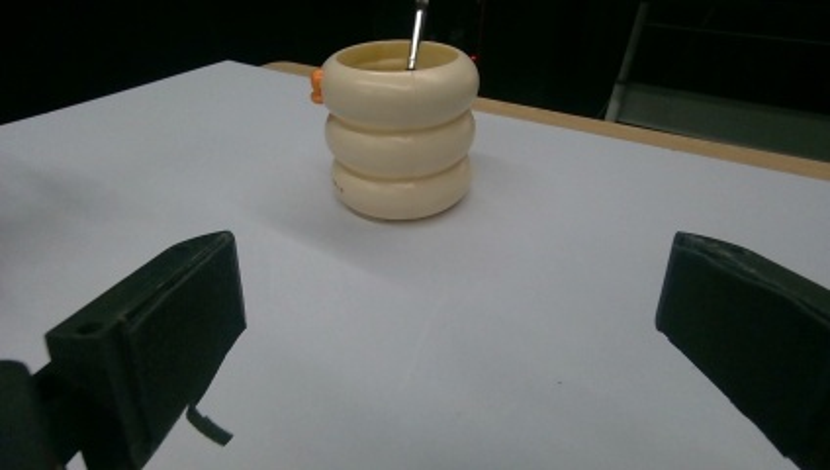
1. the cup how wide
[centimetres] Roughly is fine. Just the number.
10
